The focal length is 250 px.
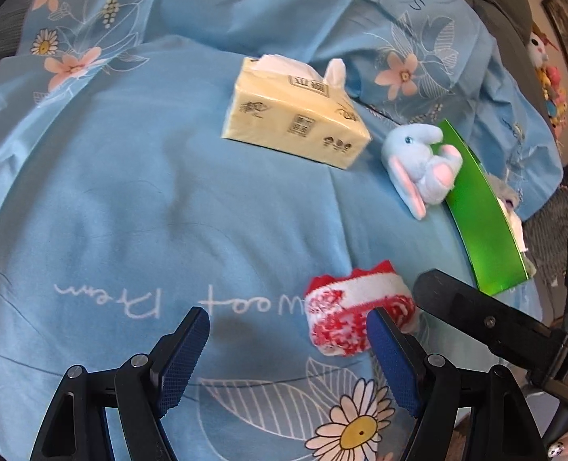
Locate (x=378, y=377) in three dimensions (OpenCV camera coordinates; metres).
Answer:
(0.063, 0.098, 0.137)

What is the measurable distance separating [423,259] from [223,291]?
0.193m

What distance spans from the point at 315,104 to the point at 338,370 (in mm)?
192

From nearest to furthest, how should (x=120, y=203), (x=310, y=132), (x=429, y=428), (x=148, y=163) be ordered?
1. (x=429, y=428)
2. (x=120, y=203)
3. (x=148, y=163)
4. (x=310, y=132)

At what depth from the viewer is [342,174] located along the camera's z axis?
22.8 cm

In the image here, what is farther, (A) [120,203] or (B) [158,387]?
(A) [120,203]

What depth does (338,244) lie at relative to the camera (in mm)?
181

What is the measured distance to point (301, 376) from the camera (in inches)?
4.81

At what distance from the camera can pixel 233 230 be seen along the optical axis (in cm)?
15.6

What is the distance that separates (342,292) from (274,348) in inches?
1.91

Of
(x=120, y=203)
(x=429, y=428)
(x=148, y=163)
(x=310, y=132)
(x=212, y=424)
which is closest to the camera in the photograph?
(x=429, y=428)

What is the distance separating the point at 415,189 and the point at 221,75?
25.7 cm

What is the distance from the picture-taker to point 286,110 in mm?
174

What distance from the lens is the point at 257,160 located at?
0.194 m

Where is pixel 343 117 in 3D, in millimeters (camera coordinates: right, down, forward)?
(49, -94, 189)

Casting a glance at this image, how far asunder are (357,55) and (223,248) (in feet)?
1.120

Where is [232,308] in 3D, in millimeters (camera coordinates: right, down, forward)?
(-28, 42, 130)

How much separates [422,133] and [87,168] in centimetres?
31.0

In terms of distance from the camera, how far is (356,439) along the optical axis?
0.112 meters

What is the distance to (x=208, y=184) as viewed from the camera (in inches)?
6.51

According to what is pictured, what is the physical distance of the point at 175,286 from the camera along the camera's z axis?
0.123 meters

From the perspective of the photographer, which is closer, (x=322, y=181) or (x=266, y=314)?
(x=266, y=314)

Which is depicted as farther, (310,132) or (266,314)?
(310,132)
